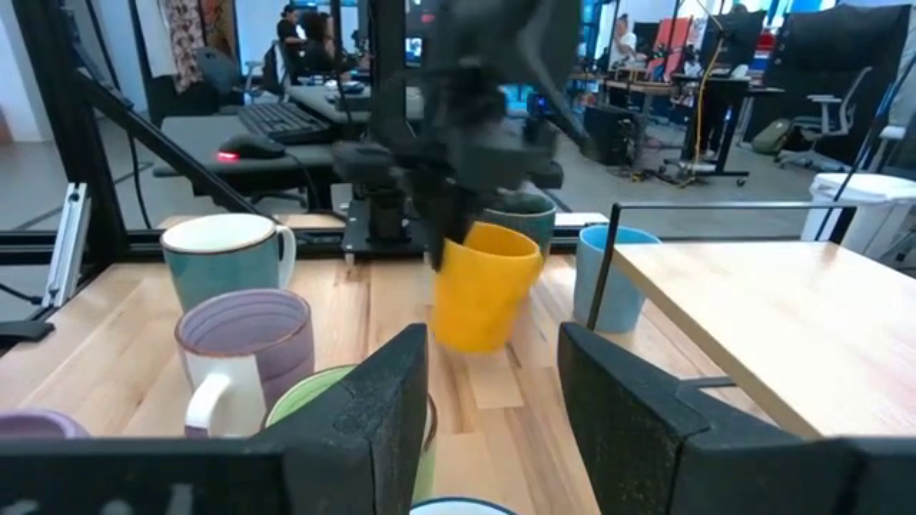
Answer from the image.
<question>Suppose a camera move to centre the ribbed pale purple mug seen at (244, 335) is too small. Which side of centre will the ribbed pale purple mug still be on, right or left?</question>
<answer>left</answer>
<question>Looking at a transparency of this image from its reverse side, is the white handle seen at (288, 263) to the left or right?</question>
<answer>right</answer>
